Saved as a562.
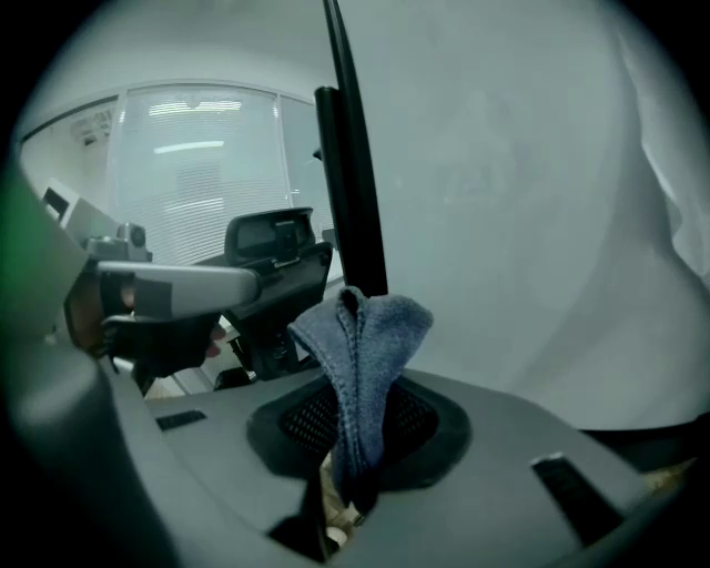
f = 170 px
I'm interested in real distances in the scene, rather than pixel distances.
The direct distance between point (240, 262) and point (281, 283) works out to 0.167 m.
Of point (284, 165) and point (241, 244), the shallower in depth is point (241, 244).
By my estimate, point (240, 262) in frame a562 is 0.444 m from the camera.
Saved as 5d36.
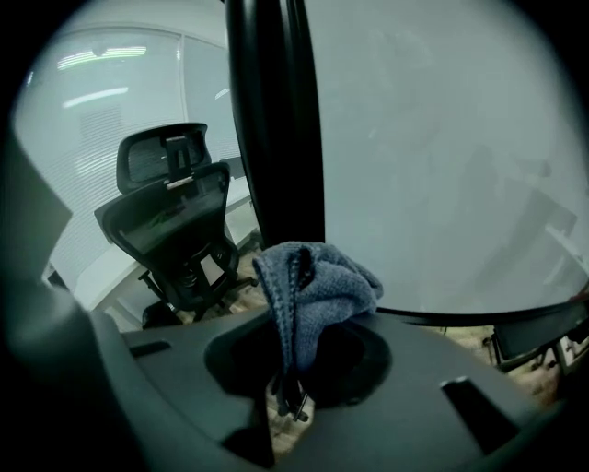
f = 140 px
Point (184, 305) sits 0.551 m from the camera.
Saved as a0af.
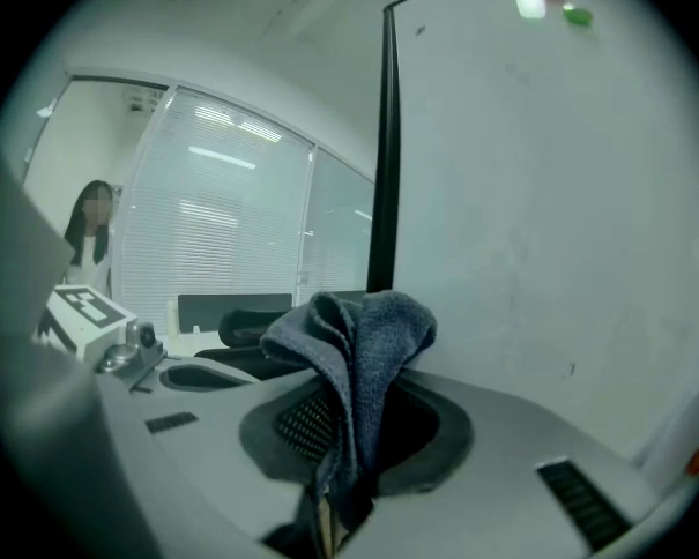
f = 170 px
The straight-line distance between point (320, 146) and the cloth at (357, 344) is 1.894 m.
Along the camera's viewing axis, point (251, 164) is 1.070 m out.
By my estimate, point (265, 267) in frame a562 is 0.482 m from the camera.
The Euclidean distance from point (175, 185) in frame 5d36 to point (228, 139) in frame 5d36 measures 1.290 m.
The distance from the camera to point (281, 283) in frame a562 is 0.577 m.
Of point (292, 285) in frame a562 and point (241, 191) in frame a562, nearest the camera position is point (292, 285) in frame a562.
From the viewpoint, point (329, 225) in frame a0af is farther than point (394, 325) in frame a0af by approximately 1.552 m.
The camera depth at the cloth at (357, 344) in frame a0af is 0.082 m.
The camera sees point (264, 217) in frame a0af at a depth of 1.207 m.
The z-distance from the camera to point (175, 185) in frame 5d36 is 0.316 m.
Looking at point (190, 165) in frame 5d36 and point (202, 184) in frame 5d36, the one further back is point (202, 184) in frame 5d36.
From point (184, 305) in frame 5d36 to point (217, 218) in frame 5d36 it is 0.492 m.
